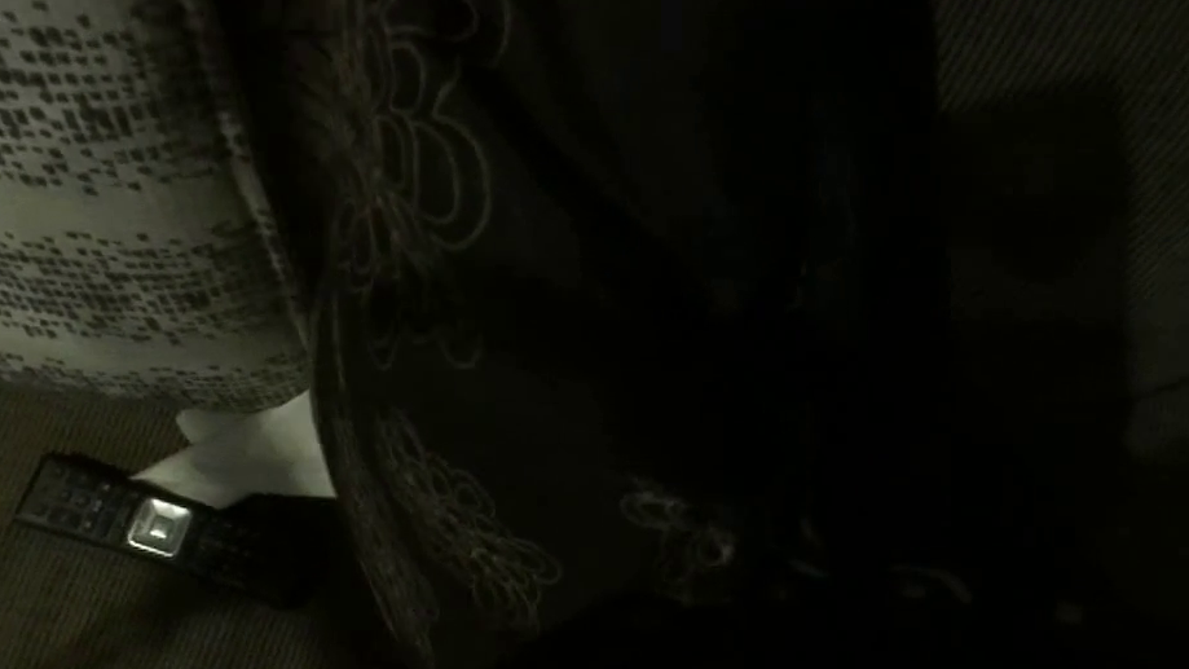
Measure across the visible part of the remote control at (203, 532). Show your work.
True size: about 19.0 cm
Opposite edges: (34, 477), (317, 570)
Apparent size = sqrt((317 - 34)^2 + (570 - 477)^2) = 298 px
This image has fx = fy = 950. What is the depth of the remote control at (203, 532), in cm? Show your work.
Distance = focal length * true size / apparent size = 950 * 19.0 / 298 = 60.6 cm
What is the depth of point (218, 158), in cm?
43.6
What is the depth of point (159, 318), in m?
0.509
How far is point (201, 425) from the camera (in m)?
0.630
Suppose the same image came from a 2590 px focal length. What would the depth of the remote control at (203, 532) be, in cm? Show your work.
Distance = focal length * true size / apparent size = 2590 * 19.0 / 298 = 165.1 cm
